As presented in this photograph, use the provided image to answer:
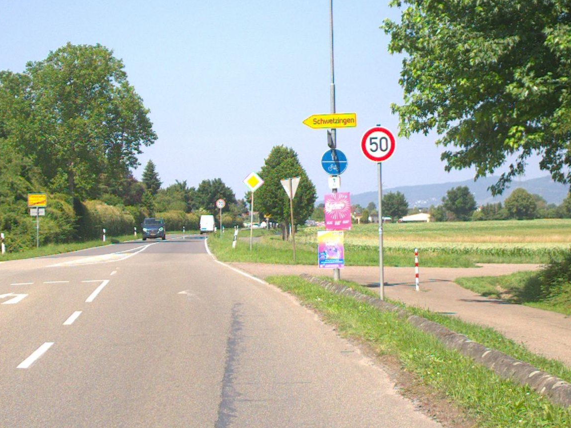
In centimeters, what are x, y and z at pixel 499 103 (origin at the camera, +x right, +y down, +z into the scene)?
(418, -215, 3361)

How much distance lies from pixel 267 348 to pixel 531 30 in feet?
49.7

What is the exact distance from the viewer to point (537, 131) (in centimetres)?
3392

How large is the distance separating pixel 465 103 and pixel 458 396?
2089cm

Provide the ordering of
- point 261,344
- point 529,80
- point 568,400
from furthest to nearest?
point 529,80 → point 261,344 → point 568,400

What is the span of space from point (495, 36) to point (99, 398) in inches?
762

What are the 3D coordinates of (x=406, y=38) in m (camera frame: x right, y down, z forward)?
(2.30, -3.34, 32.71)

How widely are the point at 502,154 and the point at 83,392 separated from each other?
2379 centimetres

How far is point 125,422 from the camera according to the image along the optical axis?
11.9 meters

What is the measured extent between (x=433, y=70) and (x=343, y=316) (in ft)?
35.1

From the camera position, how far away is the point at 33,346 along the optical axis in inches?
708

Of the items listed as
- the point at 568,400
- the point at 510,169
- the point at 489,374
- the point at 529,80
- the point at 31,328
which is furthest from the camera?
the point at 510,169

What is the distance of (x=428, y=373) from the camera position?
1508cm

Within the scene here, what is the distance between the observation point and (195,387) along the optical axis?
14.2m

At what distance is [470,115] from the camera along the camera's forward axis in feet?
114

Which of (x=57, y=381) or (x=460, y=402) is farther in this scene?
(x=57, y=381)

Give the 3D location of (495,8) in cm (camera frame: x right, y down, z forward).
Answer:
(385, -375, 3146)

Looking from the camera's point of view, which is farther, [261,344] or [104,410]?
[261,344]

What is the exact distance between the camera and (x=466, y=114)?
33.2 meters

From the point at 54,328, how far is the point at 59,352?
10.1ft

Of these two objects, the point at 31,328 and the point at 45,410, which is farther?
the point at 31,328

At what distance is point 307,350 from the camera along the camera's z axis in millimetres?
17879

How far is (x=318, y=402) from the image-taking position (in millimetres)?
13248
